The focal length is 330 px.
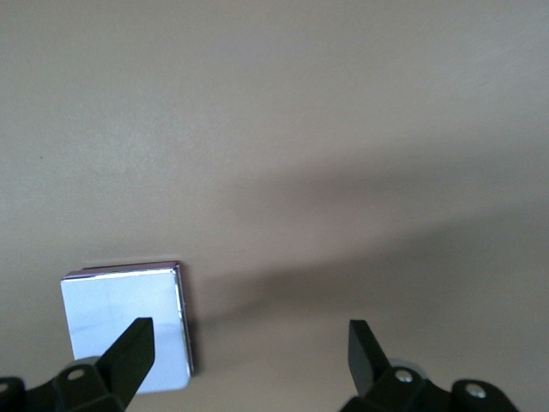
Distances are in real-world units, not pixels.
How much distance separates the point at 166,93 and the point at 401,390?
8.02 inches

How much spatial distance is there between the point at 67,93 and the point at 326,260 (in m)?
0.20

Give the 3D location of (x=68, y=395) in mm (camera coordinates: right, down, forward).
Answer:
(-61, 55, 97)

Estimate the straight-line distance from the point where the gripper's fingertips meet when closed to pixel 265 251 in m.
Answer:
0.07

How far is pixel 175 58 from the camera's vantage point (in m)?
0.21

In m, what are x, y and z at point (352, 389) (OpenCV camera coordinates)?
(0.056, 0.134, 0.242)

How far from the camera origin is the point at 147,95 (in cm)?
21.4

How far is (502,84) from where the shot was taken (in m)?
0.21

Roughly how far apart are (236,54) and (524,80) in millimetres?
184

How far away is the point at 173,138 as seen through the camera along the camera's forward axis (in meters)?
0.22

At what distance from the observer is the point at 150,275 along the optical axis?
21.8cm

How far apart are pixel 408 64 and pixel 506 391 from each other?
0.795 feet

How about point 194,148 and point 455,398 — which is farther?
point 194,148

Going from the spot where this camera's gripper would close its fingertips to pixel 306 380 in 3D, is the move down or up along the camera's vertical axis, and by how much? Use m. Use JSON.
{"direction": "down", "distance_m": 0.067}

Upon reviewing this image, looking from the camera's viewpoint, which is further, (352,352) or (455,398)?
(352,352)

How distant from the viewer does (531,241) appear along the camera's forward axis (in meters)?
0.22

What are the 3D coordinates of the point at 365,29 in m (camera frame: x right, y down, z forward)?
(0.056, -0.111, 0.206)

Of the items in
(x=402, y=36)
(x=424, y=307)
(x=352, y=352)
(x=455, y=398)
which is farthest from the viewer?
(x=424, y=307)

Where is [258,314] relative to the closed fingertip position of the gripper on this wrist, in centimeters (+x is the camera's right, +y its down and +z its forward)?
(-0.2, 1.6, 7.1)

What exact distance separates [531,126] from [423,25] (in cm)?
9.6

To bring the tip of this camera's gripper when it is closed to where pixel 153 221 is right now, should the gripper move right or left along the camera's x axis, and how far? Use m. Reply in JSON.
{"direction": "left", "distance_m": 0.073}

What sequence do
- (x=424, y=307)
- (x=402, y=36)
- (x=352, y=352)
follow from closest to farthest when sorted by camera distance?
(x=352, y=352), (x=402, y=36), (x=424, y=307)

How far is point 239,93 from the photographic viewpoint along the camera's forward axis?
213 mm

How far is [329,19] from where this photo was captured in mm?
206

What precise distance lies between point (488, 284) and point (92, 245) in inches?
10.91

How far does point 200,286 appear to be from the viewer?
23.3cm

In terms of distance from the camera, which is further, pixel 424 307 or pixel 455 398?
pixel 424 307
